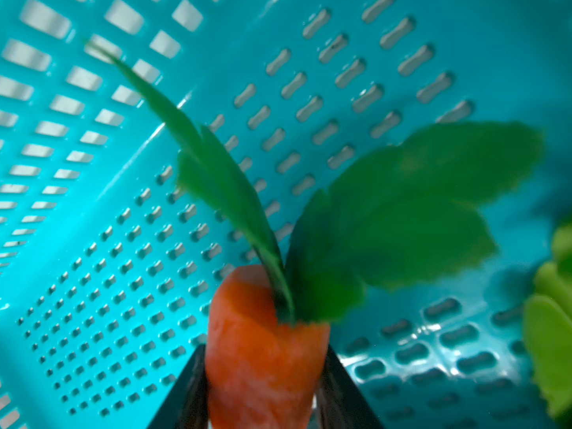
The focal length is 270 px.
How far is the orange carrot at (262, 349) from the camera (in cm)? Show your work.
Real span ≈ 3.1 cm
Endpoints: (207, 344), (325, 355)
Span in pixels = √((325 - 207)² + (355 - 344)²) = 119 px
Distance = focal length · real span / span in pixels = 270 · 3.1 / 119 = 7.0 cm
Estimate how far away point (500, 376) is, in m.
0.09
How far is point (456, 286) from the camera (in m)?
0.09
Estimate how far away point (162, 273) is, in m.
0.12
